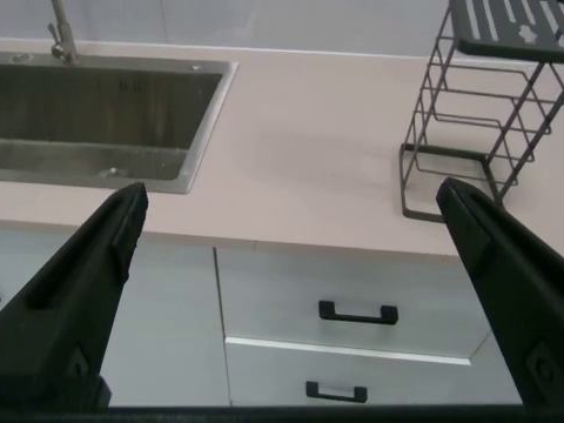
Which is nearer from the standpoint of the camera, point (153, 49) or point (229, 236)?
point (229, 236)

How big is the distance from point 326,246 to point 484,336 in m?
0.292

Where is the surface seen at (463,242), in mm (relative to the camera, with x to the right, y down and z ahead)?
(54, 9, 115)

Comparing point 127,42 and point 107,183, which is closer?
point 107,183

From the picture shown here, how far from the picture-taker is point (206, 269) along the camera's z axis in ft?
1.498

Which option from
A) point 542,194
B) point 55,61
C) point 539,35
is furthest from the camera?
point 55,61

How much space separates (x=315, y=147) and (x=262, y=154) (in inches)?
3.02

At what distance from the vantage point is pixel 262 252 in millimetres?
397

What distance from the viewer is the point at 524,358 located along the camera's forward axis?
0.293ft

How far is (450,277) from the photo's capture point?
1.447 ft

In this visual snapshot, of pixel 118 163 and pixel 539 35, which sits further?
pixel 118 163

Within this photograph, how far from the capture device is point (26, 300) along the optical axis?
0.078 m

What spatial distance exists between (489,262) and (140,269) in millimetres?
433

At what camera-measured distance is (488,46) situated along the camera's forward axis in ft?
1.093

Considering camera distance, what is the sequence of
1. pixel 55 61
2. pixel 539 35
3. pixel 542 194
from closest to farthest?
pixel 539 35
pixel 542 194
pixel 55 61

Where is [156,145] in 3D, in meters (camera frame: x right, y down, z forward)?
(-0.263, -0.139, 0.791)

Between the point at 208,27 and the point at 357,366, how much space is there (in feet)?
2.364

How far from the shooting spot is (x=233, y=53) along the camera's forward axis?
816mm

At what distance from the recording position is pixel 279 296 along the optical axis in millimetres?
487

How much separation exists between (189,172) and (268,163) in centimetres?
10.2

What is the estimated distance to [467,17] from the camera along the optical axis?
360mm

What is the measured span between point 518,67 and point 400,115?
38.6 cm

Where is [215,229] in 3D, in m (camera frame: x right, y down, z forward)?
(-0.070, 0.019, 0.399)
